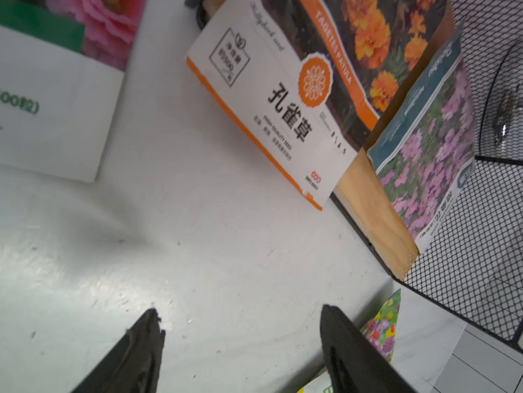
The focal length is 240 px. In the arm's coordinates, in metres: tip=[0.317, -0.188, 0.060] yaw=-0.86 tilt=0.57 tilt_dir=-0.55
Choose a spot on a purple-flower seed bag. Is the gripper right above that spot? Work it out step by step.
Purple-flower seed bag: pixel (427, 142)
Spot straight below the gripper: (190, 259)
Error right in the picture ≈ 0.184 m
Error up in the picture ≈ 0.049 m
Picture right, in the arm's axes = (cos(yaw), sin(yaw)) = (cos(-0.86), sin(-0.86)) = (0.652, -0.758)
Picture up, in the arm's axes = (-sin(yaw), cos(yaw)) = (0.758, 0.652)
Move = error right · picture right + error up · picture up = 0.184 · (0.652, -0.758) + 0.049 · (0.758, 0.652) = (0.157, -0.108) m
New position = tip + move = (0.317, -0.188) + (0.157, -0.108) = (0.474, -0.296) m
Distance to move = √(0.157² + (-0.108)²) = 0.191 m
Lined up (within 0.02 m)? 0.191 ≥ 0.02, so no
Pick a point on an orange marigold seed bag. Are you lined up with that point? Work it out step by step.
Orange marigold seed bag: pixel (307, 80)
Spot straight below the gripper: (190, 259)
Error right in the picture ≈ 0.052 m
Error up in the picture ≈ 0.085 m
Picture right, in the arm's axes = (cos(yaw), sin(yaw)) = (cos(-0.86), sin(-0.86)) = (0.652, -0.758)
Picture up, in the arm's axes = (-sin(yaw), cos(yaw)) = (0.758, 0.652)
Move = error right · picture right + error up · picture up = 0.052 · (0.652, -0.758) + 0.085 · (0.758, 0.652) = (0.098, 0.016) m
New position = tip + move = (0.317, -0.188) + (0.098, 0.016) = (0.415, -0.172) m
Distance to move = √(0.098² + 0.016²) = 0.099 m
Lined up (within 0.02 m)? 0.099 ≥ 0.02, so no
